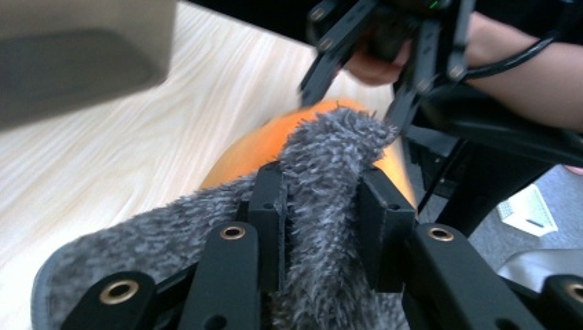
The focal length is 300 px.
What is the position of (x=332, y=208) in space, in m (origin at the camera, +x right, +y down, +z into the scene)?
(0.012, 0.013, 0.089)

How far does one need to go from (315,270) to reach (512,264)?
379mm

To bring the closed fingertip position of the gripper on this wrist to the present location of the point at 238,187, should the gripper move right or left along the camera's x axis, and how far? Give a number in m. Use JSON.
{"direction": "left", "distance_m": 0.027}

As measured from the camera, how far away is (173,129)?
0.266m

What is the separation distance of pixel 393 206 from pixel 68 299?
0.092 m

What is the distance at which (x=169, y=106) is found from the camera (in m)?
0.285

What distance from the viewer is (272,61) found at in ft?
1.311

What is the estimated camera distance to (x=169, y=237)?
0.088m

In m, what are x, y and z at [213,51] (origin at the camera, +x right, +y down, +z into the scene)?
(-0.098, -0.143, 0.375)

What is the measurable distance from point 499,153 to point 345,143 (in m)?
0.391

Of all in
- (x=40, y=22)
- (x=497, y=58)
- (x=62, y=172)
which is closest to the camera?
(x=62, y=172)

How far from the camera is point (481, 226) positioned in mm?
1288

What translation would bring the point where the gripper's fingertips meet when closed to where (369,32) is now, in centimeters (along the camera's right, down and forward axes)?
(4.9, -10.7, 10.9)

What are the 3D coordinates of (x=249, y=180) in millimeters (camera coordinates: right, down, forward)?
(-14, 5, 100)

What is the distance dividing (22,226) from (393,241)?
0.709 feet

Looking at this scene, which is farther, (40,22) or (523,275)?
(523,275)

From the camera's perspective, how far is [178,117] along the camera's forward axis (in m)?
0.278

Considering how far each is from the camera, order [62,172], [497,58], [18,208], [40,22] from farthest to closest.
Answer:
[497,58], [40,22], [62,172], [18,208]

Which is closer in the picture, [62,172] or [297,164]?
[297,164]

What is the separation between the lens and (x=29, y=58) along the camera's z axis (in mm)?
239

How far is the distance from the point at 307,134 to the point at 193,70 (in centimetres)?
27.6

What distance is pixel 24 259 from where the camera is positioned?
0.168 m

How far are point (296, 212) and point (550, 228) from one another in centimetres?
166.2

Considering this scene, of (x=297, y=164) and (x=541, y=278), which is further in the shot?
(x=541, y=278)

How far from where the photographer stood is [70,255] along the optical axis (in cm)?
8.7

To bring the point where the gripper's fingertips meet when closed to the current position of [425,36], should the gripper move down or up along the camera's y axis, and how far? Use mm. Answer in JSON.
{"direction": "up", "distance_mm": 83}

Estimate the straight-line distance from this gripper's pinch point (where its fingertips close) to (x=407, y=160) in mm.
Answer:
1492
